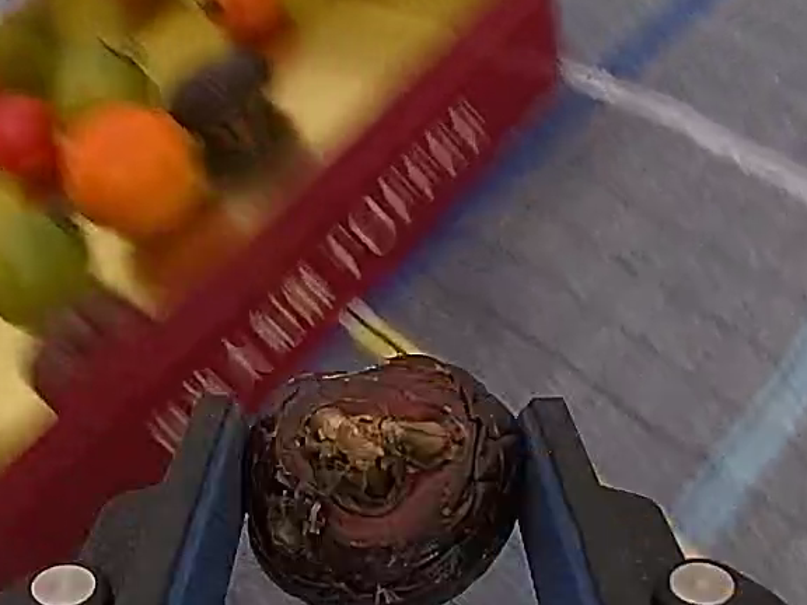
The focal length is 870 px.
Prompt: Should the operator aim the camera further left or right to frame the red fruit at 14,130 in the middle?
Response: left

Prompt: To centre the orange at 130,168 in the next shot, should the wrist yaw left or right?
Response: left

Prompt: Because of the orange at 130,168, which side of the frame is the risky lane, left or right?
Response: left

